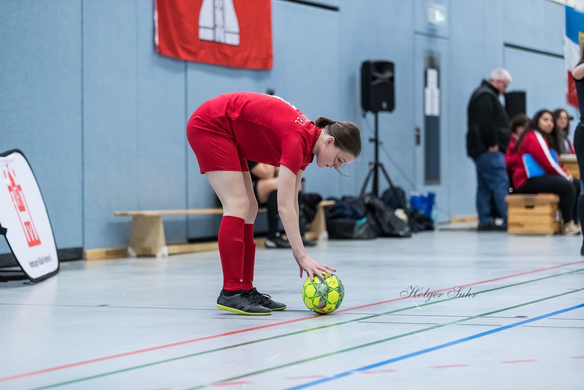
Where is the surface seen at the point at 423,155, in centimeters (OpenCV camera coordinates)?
(196, -60, 2024)

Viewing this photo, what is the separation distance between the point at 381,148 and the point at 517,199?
302cm

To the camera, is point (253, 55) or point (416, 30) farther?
point (416, 30)

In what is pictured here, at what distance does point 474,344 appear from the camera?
4822mm

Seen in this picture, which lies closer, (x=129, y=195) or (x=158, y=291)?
(x=158, y=291)

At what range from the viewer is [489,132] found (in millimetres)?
16931

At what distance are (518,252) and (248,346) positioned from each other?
7.24 metres

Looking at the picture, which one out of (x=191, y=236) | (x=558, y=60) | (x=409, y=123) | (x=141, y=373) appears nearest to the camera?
(x=141, y=373)

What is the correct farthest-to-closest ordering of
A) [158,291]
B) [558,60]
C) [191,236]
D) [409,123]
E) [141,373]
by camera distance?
[558,60] → [409,123] → [191,236] → [158,291] → [141,373]

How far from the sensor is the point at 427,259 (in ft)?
36.1

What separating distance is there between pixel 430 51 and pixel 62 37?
9.67m

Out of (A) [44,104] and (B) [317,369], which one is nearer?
(B) [317,369]

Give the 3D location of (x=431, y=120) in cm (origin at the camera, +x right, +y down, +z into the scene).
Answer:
(211, -113, 2050)

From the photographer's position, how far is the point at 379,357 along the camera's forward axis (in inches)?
176

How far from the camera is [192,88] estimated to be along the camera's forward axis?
1394 cm

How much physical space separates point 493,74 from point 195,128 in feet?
36.9

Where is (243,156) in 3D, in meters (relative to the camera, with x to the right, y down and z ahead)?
(-0.23, -0.18, 6.43)

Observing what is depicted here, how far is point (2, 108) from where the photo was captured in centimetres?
1078

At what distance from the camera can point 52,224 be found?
11598 mm

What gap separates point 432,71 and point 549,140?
4875 millimetres

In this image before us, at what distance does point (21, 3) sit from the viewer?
11.1 metres

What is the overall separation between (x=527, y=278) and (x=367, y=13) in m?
10.4

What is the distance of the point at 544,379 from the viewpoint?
3.89 meters
